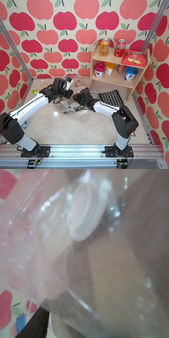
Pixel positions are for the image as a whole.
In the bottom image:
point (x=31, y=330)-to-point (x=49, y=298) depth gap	3.9 cm
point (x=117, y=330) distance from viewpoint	6.8 cm
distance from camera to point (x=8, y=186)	39.4 cm
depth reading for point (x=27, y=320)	36.9 cm
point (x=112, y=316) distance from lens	8.1 cm
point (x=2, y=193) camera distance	41.9 cm
